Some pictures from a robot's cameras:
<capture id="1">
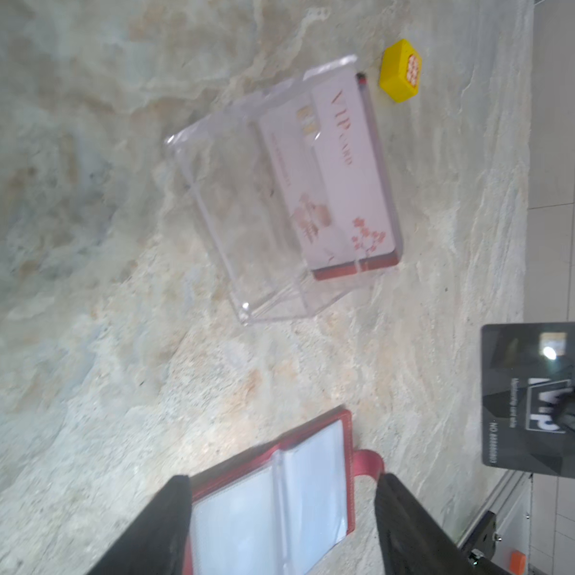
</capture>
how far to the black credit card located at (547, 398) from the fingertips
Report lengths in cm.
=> 16.9 cm away.
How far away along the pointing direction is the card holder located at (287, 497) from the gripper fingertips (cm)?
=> 8.5 cm from the fingertips.
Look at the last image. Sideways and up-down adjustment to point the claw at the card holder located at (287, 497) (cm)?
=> Correction is 0.4 cm to the right and 12.9 cm down.
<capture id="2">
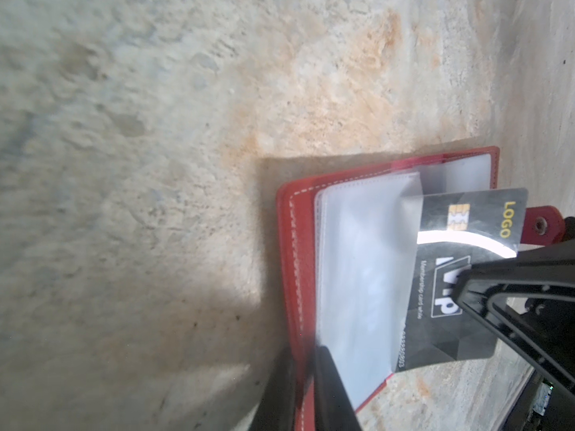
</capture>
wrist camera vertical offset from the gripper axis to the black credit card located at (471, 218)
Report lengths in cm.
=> Offset is 3.1 cm up.
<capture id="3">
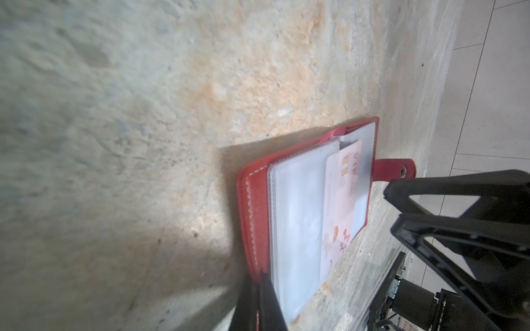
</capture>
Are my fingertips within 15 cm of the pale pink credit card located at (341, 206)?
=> Yes
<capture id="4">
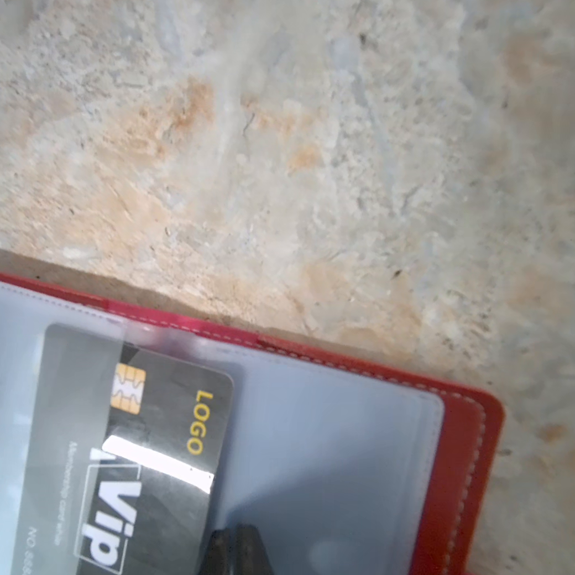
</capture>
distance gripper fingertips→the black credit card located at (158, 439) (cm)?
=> Close to 3.2 cm.
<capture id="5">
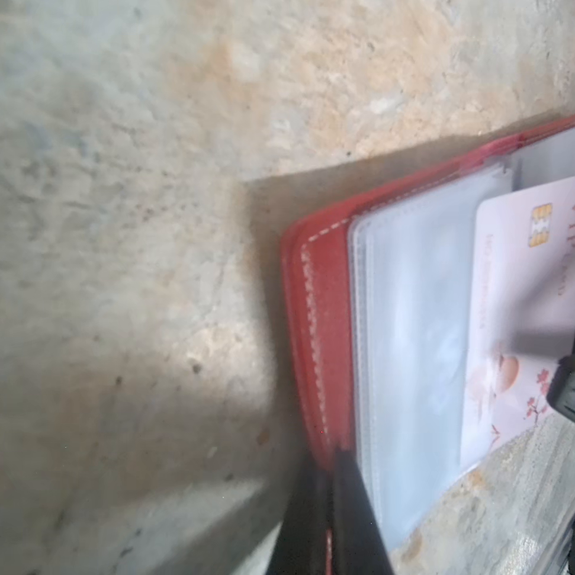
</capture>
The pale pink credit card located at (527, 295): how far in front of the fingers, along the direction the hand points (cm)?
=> Approx. 4.5 cm.
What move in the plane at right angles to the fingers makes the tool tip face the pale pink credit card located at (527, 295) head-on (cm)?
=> Jog 6.7 cm to the right and 1.5 cm up.
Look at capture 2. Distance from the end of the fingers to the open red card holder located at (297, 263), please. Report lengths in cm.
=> Looks like 3.5 cm.
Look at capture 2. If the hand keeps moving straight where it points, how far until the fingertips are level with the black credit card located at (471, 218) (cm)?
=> That'd be 4.0 cm.
